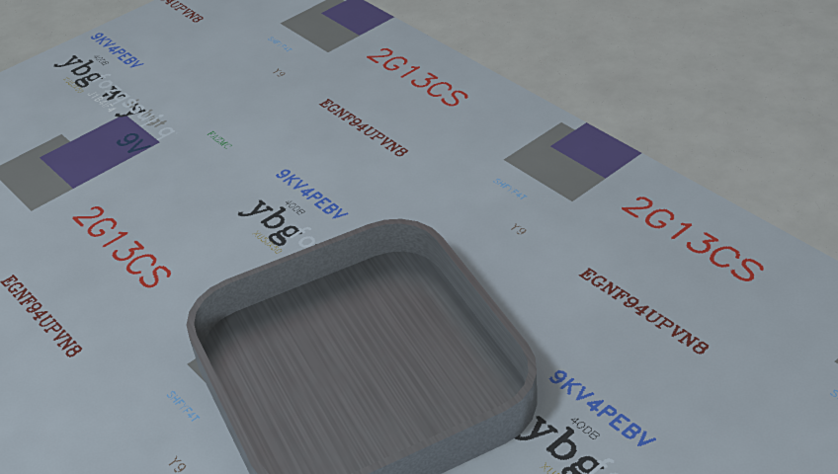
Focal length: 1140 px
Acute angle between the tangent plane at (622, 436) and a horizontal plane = 0 degrees
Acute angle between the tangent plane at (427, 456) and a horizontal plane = 90 degrees
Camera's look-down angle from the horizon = 43 degrees
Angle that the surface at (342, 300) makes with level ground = 0 degrees
